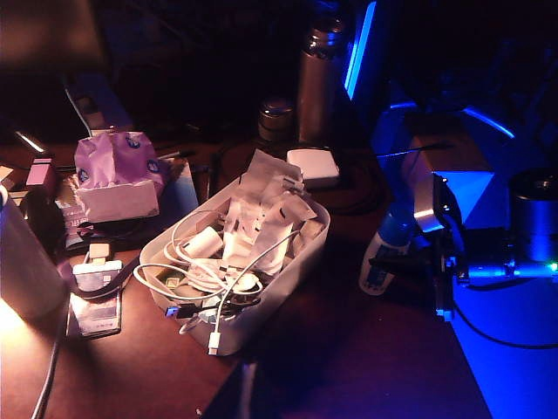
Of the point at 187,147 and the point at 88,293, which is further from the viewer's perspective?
the point at 187,147

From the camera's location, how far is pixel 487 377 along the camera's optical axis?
1.277m

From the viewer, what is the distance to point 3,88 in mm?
765

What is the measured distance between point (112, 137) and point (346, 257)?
0.399m

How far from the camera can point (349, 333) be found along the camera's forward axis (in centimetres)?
51.6

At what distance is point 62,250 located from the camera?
1.849ft

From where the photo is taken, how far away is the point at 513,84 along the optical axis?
1816 mm

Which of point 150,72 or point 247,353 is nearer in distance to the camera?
point 247,353

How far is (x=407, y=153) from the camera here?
0.765 meters

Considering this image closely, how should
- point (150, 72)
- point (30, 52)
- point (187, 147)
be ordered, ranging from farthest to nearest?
point (150, 72) > point (187, 147) > point (30, 52)

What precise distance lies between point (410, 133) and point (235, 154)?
0.338 meters

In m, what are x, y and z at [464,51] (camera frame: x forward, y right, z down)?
(1.666, 0.744, -0.667)

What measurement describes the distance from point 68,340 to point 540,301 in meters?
1.569

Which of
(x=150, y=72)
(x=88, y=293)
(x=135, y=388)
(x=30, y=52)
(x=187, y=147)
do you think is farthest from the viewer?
(x=150, y=72)

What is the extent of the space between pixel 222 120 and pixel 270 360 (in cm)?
47.9

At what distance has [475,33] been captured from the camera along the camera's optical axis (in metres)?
1.614

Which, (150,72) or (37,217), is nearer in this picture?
(37,217)

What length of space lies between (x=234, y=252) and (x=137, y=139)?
268 millimetres

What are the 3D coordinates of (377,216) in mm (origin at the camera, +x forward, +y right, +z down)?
(654, 150, 9)

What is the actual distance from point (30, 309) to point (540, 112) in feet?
7.499

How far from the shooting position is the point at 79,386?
0.452 m

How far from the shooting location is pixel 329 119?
720mm

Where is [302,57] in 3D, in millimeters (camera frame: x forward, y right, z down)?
(645, 25, -249)
